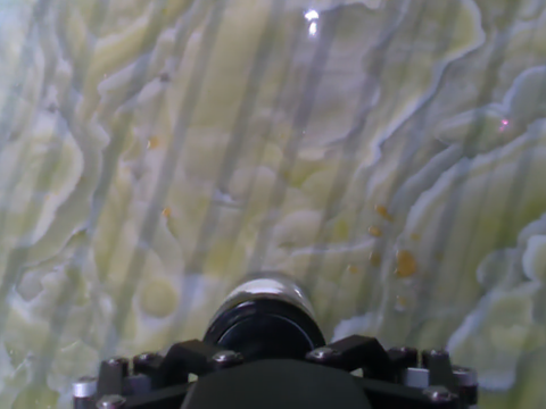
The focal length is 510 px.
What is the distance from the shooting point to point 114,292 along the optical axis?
0.358 m

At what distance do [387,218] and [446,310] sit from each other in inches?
2.96

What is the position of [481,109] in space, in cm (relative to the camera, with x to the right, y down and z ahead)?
(14.6, -6.6, 35.6)

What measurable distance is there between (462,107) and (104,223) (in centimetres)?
26.2

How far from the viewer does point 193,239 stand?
358mm

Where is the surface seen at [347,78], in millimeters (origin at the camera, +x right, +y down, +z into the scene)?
(52, -88, 358)

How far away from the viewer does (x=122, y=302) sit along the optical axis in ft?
1.174

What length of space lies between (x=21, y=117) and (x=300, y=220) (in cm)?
20.7

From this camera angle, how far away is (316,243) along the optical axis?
1.171 feet

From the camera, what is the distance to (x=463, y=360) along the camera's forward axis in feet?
1.160

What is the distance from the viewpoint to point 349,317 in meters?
0.356

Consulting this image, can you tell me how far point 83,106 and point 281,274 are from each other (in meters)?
0.180

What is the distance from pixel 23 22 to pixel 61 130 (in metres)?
0.080

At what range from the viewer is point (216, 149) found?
1.177ft

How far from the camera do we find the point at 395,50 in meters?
0.357

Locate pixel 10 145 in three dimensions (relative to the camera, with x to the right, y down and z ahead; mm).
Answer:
(-181, -41, 361)

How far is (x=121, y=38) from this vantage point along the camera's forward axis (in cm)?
36.1

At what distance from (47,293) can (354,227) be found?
0.216 meters
